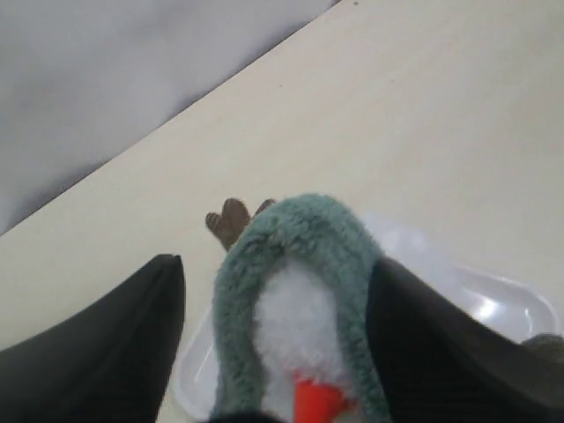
1. Give me the depth of pixel [120, 182].
1: 75cm
2: 49cm
2
2. At what distance from the camera does pixel [257, 198] appear?
1: 145cm
2: 80cm
3: 24cm
4: 44cm
4
3. I want to know how far pixel [267, 368] is from the camera.
1: 99cm
2: 57cm
3: 33cm
4: 19cm
4
4. Check which of pixel [175, 118] and pixel [229, 325] is farther from the camera.
1: pixel [175, 118]
2: pixel [229, 325]
1
5. Tell me how much more distant pixel [537, 221] is than pixel [231, 268].
1: 9cm
2: 19cm
3: 78cm
4: 38cm
2
6. Find the real distance, not the image one, between pixel [229, 325] and pixel [120, 182].
1: 33cm
2: 57cm
1
7. How far would I have to move to get from pixel [175, 118] to pixel [231, 268] in a straight line?
1: 68cm
2: 38cm
2
